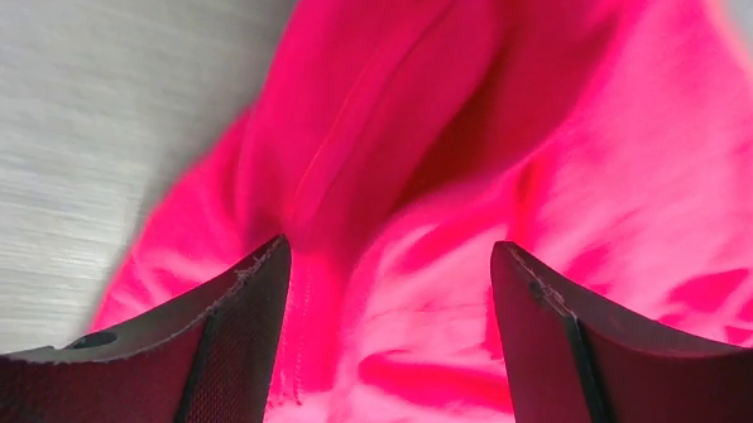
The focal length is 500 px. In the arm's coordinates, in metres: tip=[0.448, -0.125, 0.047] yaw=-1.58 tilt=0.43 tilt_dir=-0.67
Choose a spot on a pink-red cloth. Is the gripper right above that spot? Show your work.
Pink-red cloth: at (507, 62)
Going straight down, the gripper lands at: (376, 205)
Offset right in the picture ≈ 0.044 m
Offset up in the picture ≈ 0.045 m
Picture right, in the arm's axes = (cos(yaw), sin(yaw)) = (cos(-1.58), sin(-1.58)) = (-0.009, -1.000)
Picture up, in the arm's axes = (-sin(yaw), cos(yaw)) = (1.000, -0.009)
Move = offset right · picture right + offset up · picture up = 0.044 · (-0.009, -1.000) + 0.045 · (1.000, -0.009) = (0.045, -0.044) m
New position = tip + move = (0.448, -0.125) + (0.045, -0.044) = (0.493, -0.169) m
Length of the move = √(0.045² + (-0.044)²) = 0.063 m
Lined up (within 0.02 m)? 0.063 ≥ 0.02, so no
